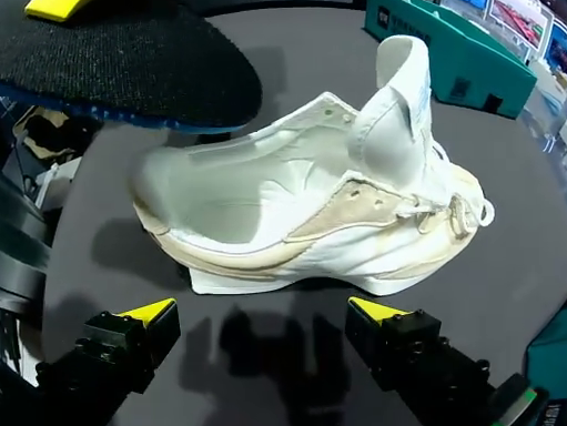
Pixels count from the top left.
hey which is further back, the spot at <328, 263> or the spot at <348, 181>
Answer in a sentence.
Between the spot at <328, 263> and the spot at <348, 181>, the greater distance from the camera belongs to the spot at <328, 263>.

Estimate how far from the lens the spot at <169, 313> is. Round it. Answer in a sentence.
The camera is separated from the spot at <169, 313> by 9 centimetres.

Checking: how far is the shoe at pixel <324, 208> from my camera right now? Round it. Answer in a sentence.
In this image, the depth of the shoe at pixel <324, 208> is roughly 10 centimetres.

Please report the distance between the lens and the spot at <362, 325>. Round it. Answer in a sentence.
Looking through the camera, the spot at <362, 325> is about 9 centimetres away.

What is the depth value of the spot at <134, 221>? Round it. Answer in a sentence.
The depth of the spot at <134, 221> is 22 centimetres.

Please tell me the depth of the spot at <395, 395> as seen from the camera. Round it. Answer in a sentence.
From the look of it, the spot at <395, 395> is 14 centimetres from the camera.

